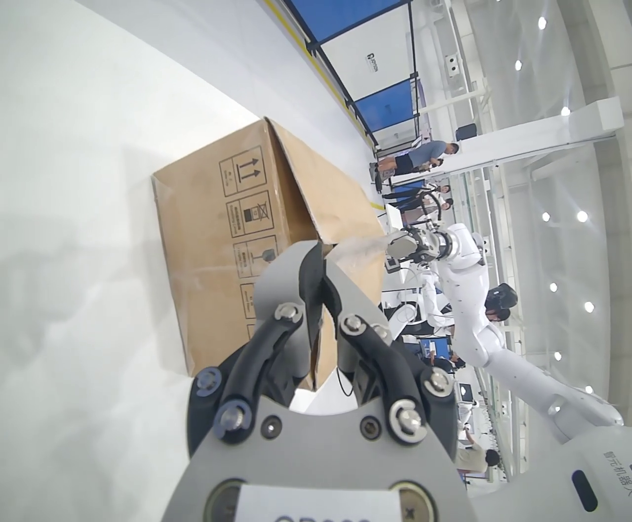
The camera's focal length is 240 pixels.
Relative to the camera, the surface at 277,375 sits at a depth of 81 millimetres.
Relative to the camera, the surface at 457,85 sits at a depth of 4762 millimetres.
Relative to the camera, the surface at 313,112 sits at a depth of 2455 millimetres.
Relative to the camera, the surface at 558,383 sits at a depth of 519 millimetres.
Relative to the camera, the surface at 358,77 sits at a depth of 3160 millimetres.
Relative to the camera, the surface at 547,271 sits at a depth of 4675 millimetres.
